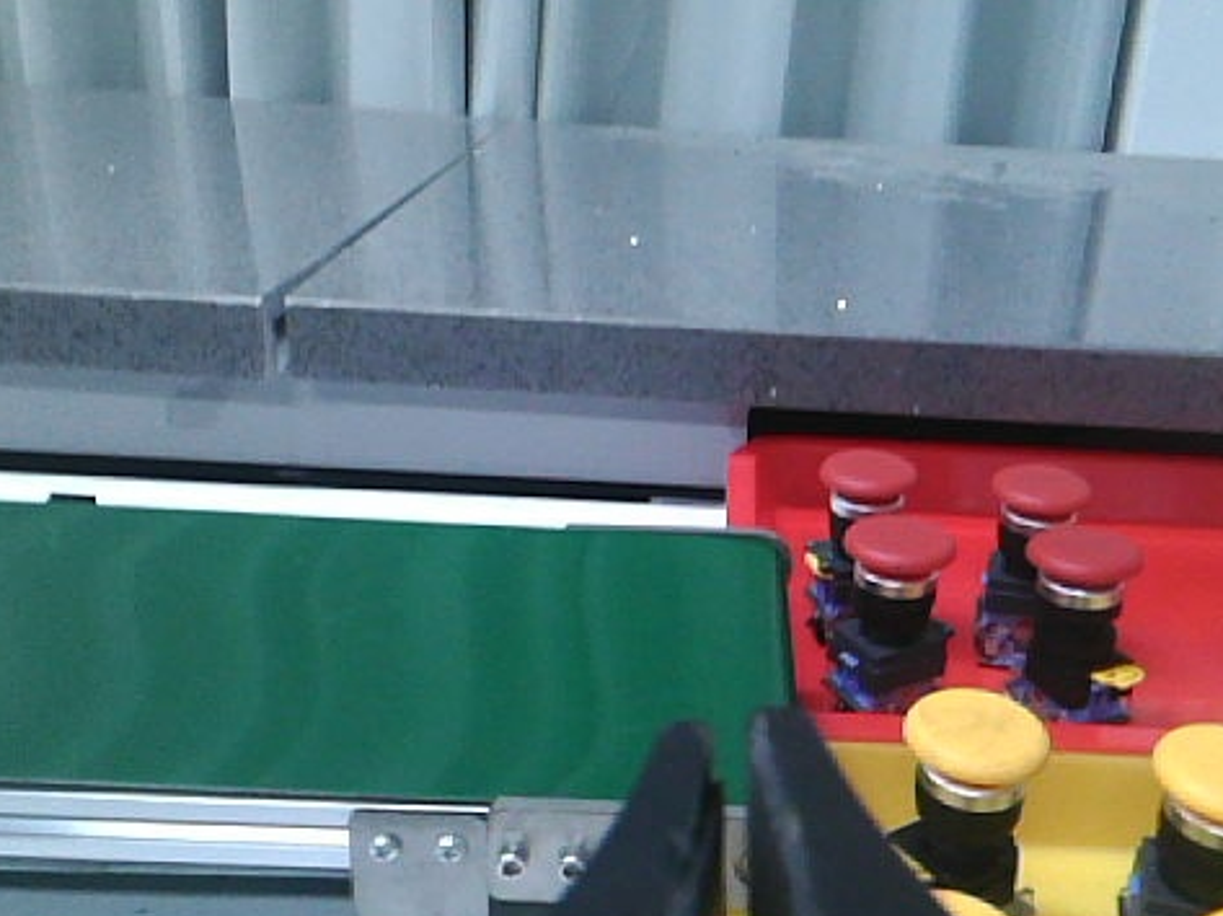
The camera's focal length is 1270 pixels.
- the yellow button at x=973, y=738 aperture needed: 4 cm
